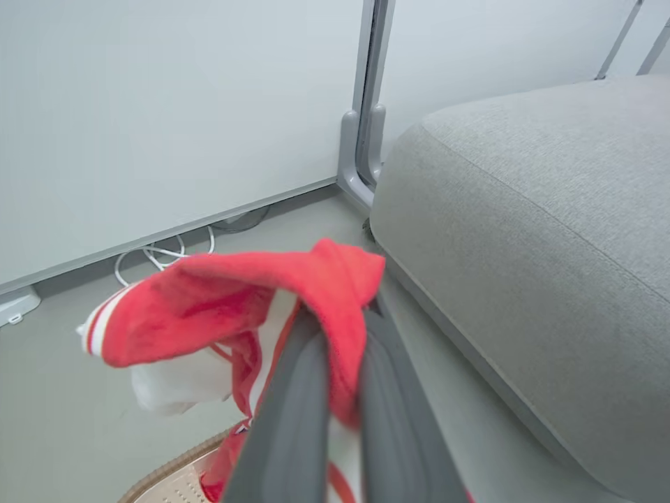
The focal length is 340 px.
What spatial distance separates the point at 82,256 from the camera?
0.608 metres

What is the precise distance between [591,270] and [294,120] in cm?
55.3

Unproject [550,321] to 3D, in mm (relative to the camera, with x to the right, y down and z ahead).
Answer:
(232, 76, 354)

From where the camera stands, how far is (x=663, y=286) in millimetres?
282

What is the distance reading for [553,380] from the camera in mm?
371

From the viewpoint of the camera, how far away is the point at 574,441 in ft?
1.211

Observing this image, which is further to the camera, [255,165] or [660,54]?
[660,54]

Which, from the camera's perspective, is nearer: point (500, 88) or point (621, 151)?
point (621, 151)

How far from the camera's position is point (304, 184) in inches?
30.99

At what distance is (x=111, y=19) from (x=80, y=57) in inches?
2.51

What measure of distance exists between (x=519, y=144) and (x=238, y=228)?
595mm

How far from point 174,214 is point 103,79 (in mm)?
255

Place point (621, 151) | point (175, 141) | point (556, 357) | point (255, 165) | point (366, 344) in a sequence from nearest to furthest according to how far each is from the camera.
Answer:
point (366, 344) < point (556, 357) < point (621, 151) < point (175, 141) < point (255, 165)

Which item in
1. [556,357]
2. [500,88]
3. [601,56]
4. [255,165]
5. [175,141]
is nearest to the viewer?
[556,357]

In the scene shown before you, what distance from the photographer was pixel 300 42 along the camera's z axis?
22.42 inches

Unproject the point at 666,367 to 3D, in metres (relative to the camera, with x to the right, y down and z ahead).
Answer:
(0.287, 0.101, 0.273)

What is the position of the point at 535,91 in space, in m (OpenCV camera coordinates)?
(0.360, -0.288, 0.578)

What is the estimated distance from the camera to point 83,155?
509 mm

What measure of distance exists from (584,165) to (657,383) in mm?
241

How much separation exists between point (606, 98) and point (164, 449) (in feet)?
2.863

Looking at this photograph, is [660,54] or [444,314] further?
[660,54]

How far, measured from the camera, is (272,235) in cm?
78.7

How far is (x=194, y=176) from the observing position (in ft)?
2.059
